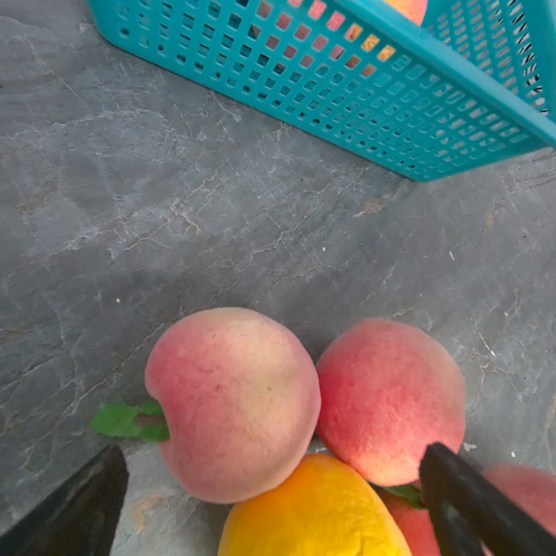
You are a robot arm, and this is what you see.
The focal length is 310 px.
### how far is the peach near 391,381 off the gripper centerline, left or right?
5.3 cm right.

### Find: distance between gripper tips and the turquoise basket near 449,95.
Roughly 20.9 cm.

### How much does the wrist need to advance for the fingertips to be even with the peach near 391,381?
Roughly 4.3 cm.

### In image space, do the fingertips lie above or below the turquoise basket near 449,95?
Below.

